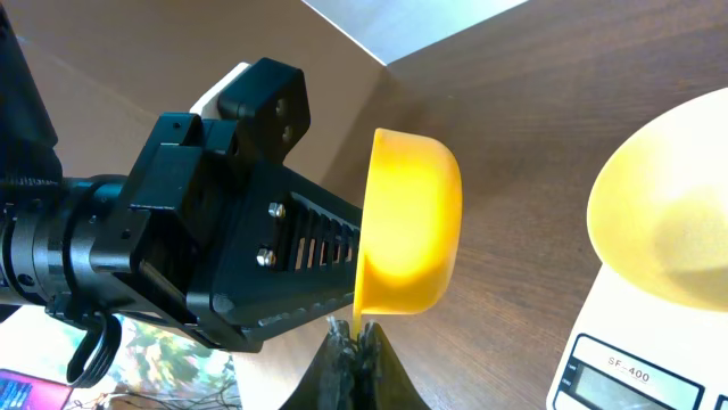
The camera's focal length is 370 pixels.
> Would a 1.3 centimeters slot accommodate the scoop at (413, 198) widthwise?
no
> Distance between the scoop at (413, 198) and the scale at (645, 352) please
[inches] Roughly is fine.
~8 inches
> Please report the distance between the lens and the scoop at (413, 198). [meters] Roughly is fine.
The scoop at (413, 198) sits about 0.10 meters away.
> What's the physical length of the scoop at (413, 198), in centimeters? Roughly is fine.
I'd guess 6 centimeters.
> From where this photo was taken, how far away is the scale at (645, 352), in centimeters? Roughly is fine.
Close to 21 centimeters.
